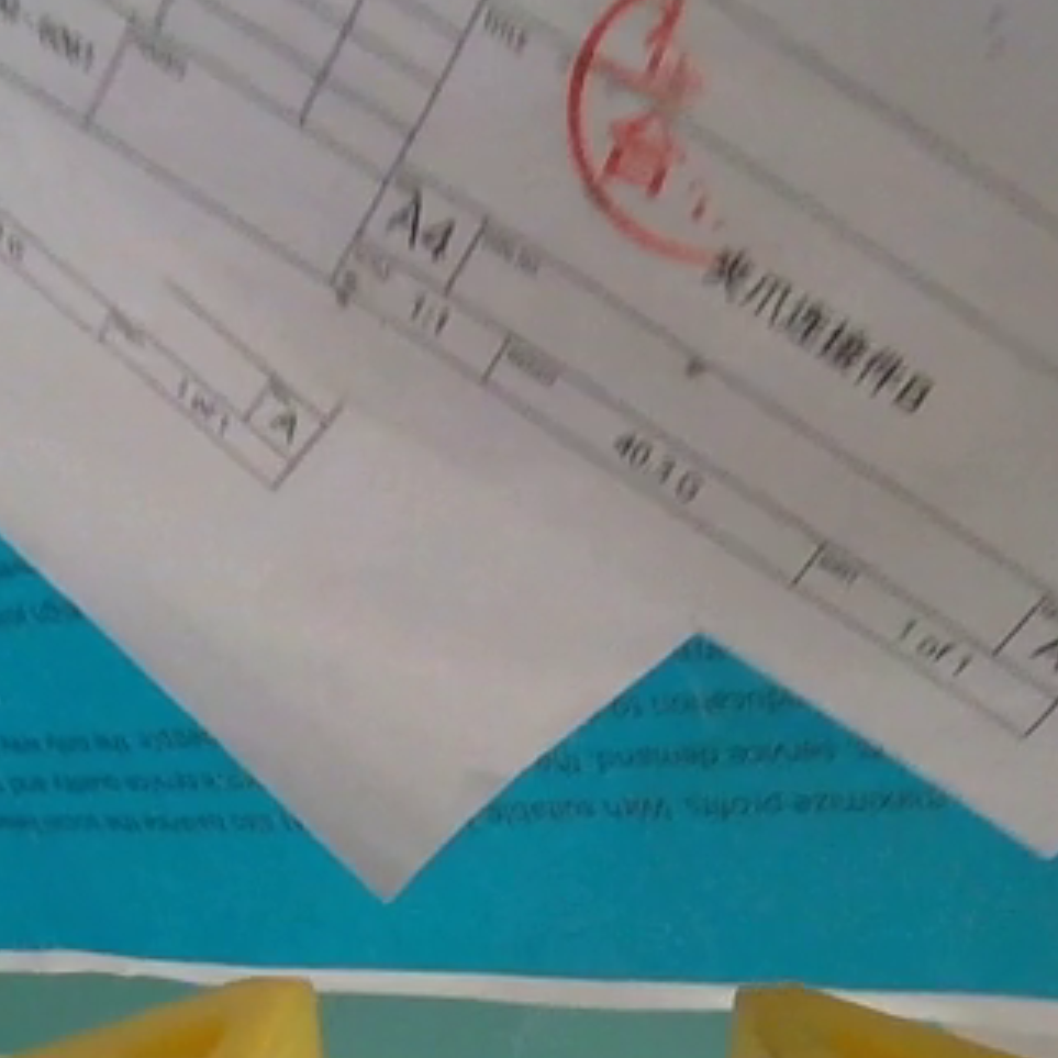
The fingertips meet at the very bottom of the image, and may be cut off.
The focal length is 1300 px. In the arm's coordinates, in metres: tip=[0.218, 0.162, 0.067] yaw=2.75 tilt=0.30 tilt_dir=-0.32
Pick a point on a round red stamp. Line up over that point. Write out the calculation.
Round red stamp: at (641, 93)
Where the gripper would land: (671, 678)
Offset right in the image ≈ -0.006 m
Offset up in the image ≈ 0.058 m
Image right, in the arm's axes = (cos(yaw), sin(yaw)) = (cos(2.75), sin(2.75)) = (-0.924, 0.382)
Image up, in the arm's axes = (-sin(yaw), cos(yaw)) = (-0.382, -0.924)
Move = offset right × image right + offset up × image up = -0.006 × (-0.924, 0.382) + 0.058 × (-0.382, -0.924) = (-0.017, -0.056) m
New position = tip + move = (0.218, 0.162) + (-0.017, -0.056) = (0.201, 0.106) m
Length of the move = √((-0.017)² + (-0.056)²) = 0.059 m
Already lined up (within 0.02 m)? 0.059 ≥ 0.02, so no
